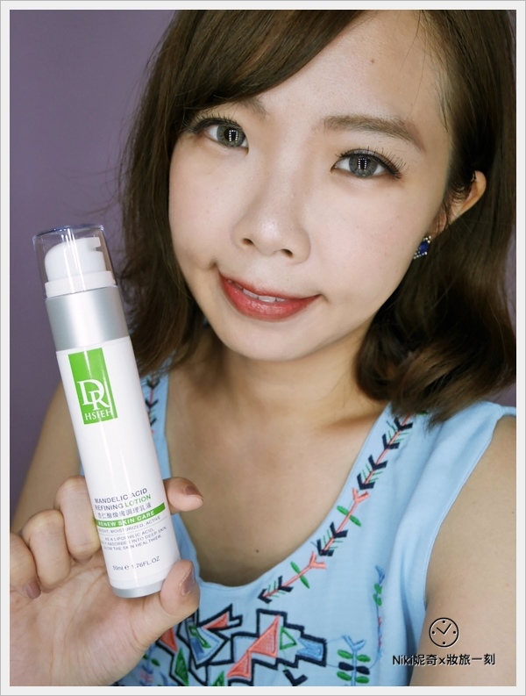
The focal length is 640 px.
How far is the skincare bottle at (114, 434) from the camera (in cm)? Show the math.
Edge pixels: (64, 227), (149, 593)
True span ≈ 16.7 cm
Span in the image = √((149 − 64)² + (593 − 227)²) = 376 px
Distance from the camera = focal length × true span ÷ span in the image = 640 × 16.7 ÷ 376 = 28.4 cm
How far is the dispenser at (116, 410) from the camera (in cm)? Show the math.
Edge pixels: (65, 227), (150, 594)
True span ≈ 16.7 cm
Span in the image = √((150 − 65)² + (594 − 227)²) = 377 px
Distance from the camera = focal length × true span ÷ span in the image = 640 × 16.7 ÷ 377 = 28.4 cm
